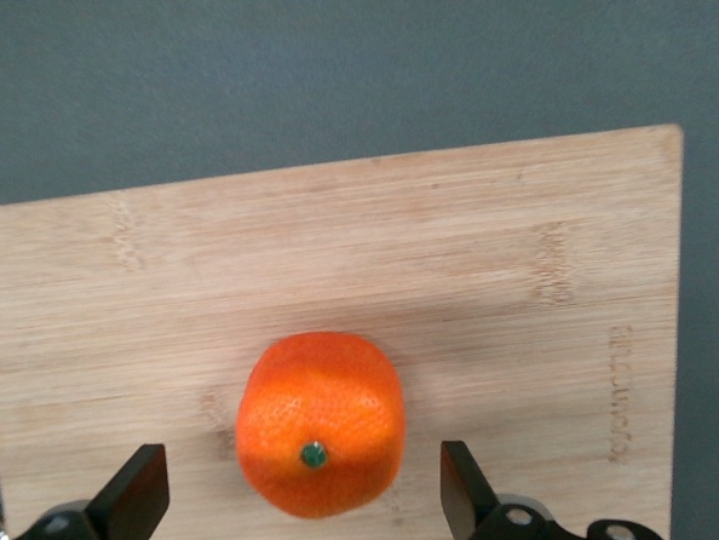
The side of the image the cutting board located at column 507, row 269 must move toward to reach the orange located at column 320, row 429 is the left.
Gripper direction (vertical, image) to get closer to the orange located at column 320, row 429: up.
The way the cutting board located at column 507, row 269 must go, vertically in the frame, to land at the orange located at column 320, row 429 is down.
